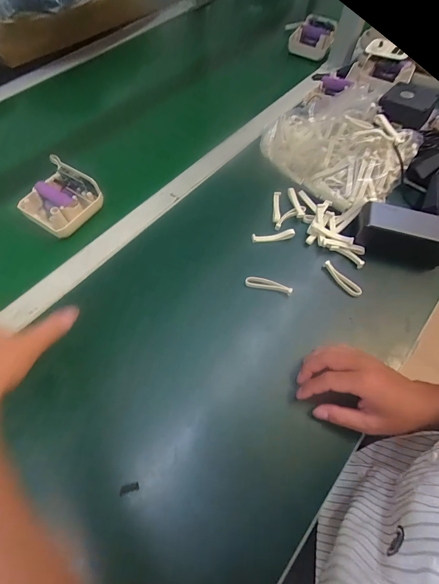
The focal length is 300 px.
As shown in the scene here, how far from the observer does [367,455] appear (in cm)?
42.3

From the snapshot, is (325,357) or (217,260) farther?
(217,260)

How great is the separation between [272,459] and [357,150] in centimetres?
50.2

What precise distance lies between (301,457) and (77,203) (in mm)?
484

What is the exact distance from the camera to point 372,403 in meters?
0.318

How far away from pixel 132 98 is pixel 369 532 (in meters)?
0.979

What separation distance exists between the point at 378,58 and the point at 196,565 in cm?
89.4

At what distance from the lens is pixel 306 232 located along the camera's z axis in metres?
0.467

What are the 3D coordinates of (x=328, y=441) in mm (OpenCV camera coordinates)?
(155, 213, 429)

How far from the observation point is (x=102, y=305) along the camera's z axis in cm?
43.3

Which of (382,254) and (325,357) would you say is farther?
(382,254)

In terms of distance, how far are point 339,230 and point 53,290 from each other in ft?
1.409

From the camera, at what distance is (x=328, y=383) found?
1.087ft

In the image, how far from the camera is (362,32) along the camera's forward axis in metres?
0.759

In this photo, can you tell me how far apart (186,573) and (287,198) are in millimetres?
518

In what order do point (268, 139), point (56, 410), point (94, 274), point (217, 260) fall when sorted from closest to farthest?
point (56, 410) → point (94, 274) → point (217, 260) → point (268, 139)

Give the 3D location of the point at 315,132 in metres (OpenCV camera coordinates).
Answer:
(0.173, -0.288, 0.542)

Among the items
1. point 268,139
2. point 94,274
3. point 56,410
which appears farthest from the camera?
point 268,139

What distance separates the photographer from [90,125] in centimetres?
80.3

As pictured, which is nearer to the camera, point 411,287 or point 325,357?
point 325,357

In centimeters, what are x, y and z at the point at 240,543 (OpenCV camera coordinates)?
(2.4, 28.8, 34.5)

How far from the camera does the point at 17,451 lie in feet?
1.008

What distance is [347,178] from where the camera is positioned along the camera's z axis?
46.5 cm
